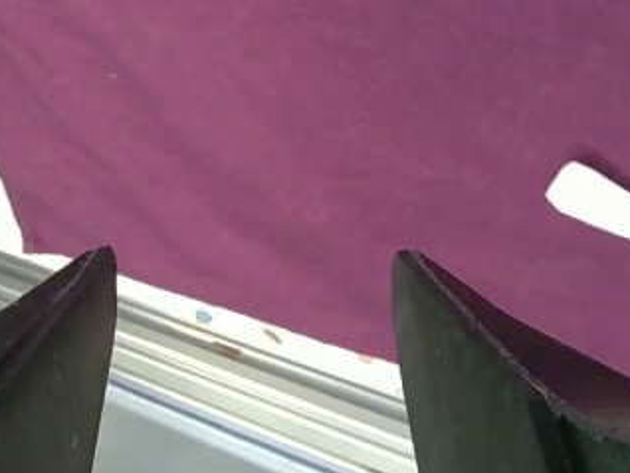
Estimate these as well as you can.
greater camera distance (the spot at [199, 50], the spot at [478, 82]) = The spot at [199, 50].
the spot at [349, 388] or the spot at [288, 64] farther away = The spot at [349, 388].
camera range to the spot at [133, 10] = 29 cm.
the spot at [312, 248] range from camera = 34 cm.
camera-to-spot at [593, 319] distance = 30 cm.
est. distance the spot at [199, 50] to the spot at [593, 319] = 18 cm.
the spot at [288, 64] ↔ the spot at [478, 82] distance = 7 cm.
